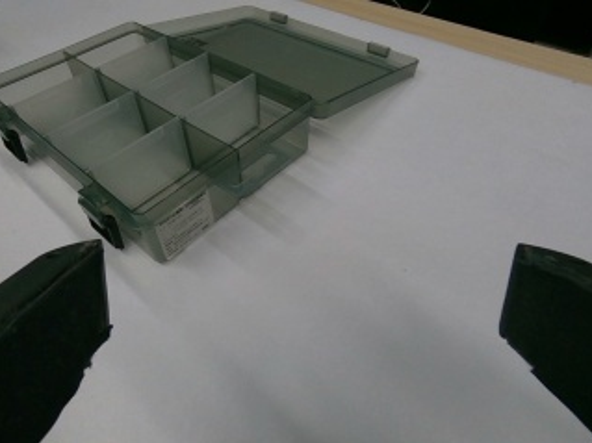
From the image, estimate how long the white label really is. Give it in mm. -> Approximately 34 mm.
